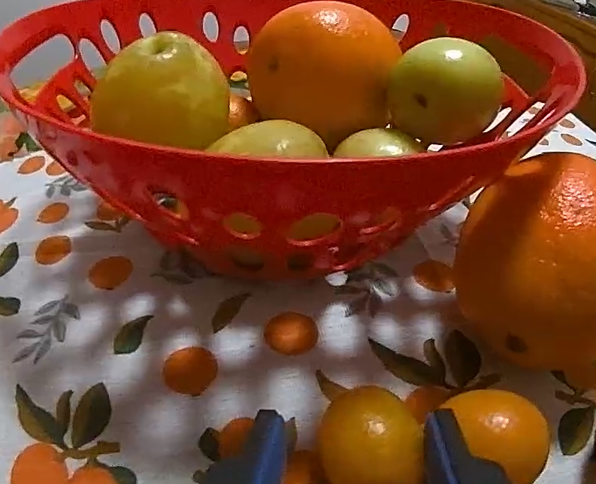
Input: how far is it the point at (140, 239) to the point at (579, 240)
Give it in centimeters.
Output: 18.6 cm
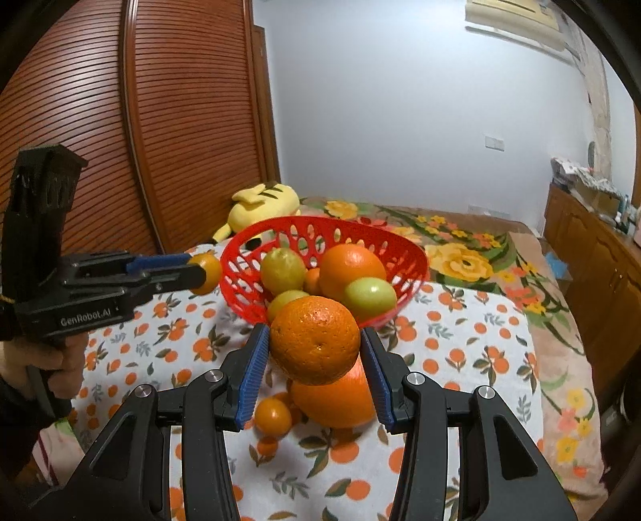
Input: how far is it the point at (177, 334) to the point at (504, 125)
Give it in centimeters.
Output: 229.6 cm
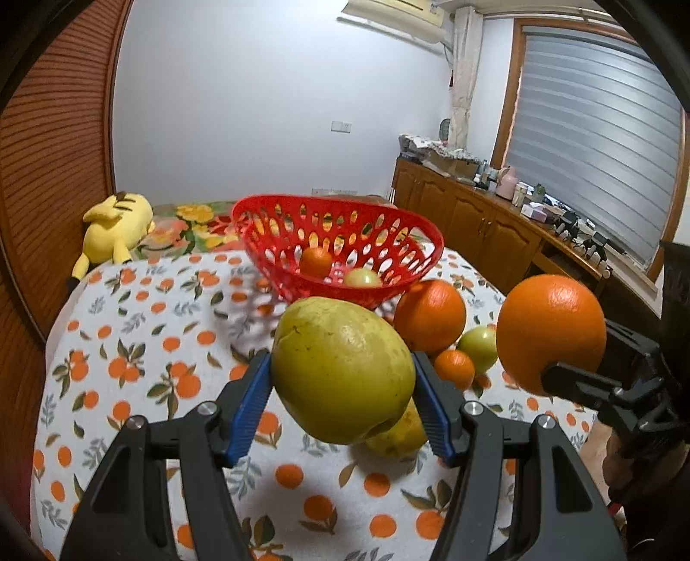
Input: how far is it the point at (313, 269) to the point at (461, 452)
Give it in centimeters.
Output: 29.9 cm
